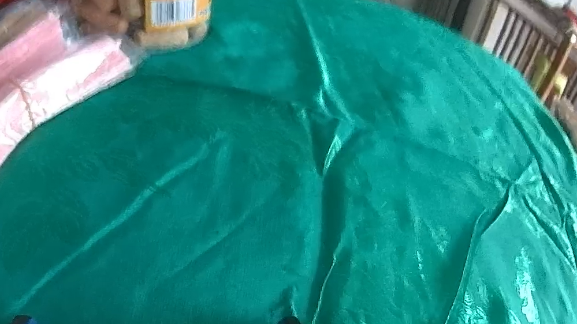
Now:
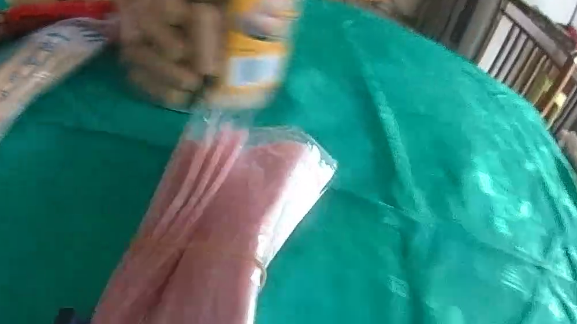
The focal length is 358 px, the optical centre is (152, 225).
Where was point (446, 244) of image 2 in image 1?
[369, 138]
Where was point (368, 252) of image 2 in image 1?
[277, 137]
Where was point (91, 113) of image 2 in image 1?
hidden
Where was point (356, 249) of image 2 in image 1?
[263, 135]
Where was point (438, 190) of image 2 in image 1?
[367, 101]
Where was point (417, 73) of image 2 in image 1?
[369, 26]
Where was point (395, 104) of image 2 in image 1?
[334, 44]
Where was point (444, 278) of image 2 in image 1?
[370, 166]
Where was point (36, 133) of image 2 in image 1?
hidden
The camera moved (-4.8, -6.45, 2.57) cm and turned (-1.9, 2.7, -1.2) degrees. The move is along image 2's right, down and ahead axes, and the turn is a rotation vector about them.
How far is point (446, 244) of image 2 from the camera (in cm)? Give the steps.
Match in image 1: (369, 138)
Lens distortion: too large to triangulate
Depth ≈ 15.7 cm
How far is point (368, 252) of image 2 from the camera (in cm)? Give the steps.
Match in image 1: (277, 137)
Lens distortion: too large to triangulate
Depth ≈ 15.3 cm
